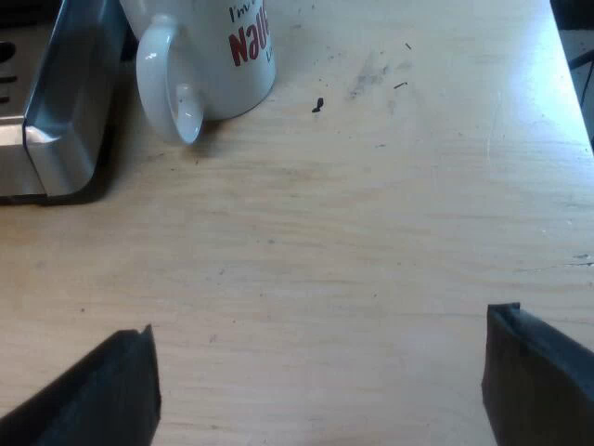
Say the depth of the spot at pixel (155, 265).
about 12.7 in
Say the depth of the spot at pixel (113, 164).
about 14.3 in
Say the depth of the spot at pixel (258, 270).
about 12.4 in
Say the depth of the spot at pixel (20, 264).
about 13.0 in
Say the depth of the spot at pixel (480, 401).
about 10.6 in
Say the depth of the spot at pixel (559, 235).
about 12.2 in
